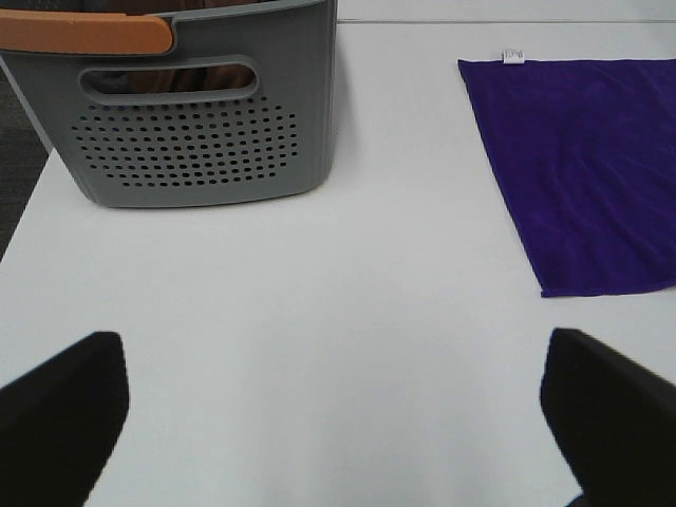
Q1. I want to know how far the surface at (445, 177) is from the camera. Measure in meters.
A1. 0.509 meters

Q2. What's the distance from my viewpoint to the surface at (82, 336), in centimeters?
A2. 39.4 centimeters

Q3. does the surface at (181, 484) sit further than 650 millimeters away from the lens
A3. no

